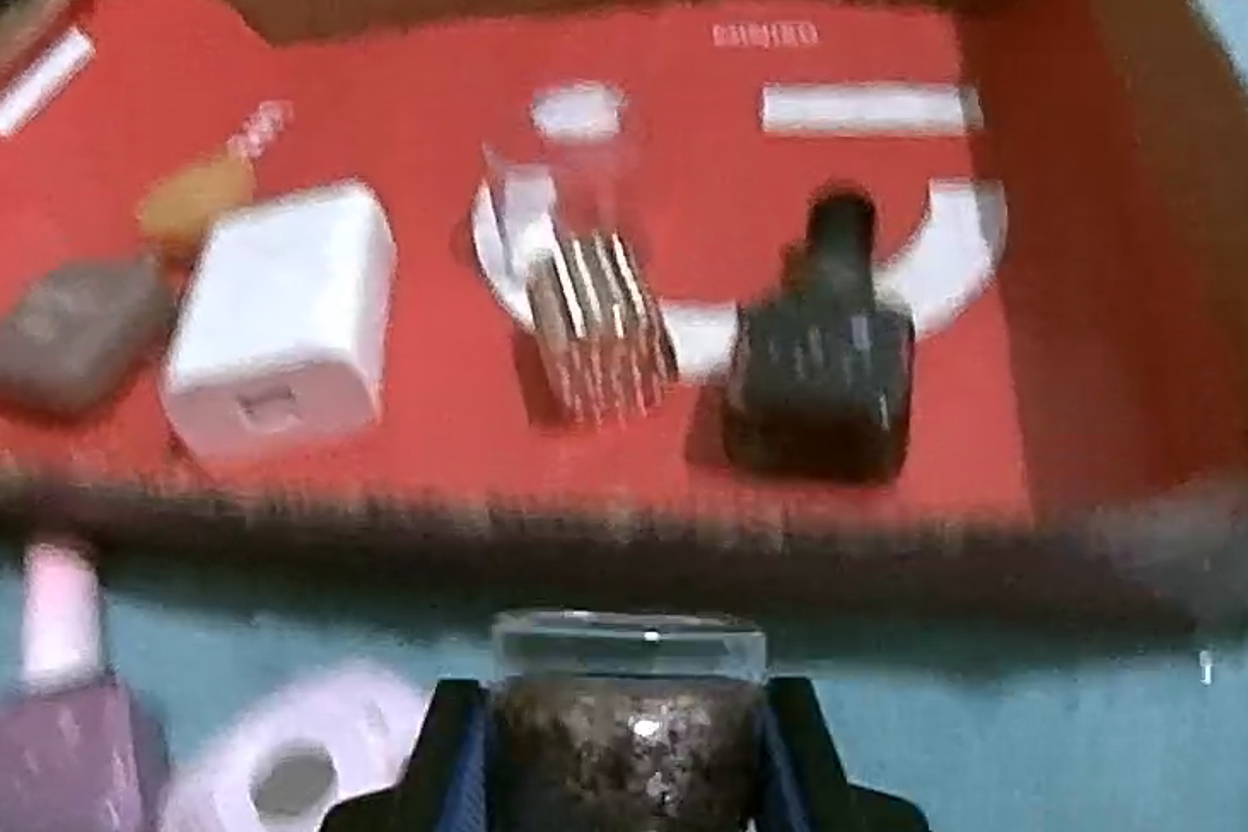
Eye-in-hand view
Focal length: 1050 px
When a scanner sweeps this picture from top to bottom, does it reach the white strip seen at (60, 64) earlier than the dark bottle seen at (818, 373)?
Yes.
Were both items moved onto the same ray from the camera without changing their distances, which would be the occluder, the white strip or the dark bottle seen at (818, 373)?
The dark bottle.
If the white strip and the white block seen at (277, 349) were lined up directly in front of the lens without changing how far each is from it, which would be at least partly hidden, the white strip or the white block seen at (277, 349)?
The white strip.
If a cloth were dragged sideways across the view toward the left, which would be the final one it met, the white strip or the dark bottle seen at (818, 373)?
The white strip.
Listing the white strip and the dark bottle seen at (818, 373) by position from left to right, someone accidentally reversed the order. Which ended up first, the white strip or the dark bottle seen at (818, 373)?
The dark bottle.
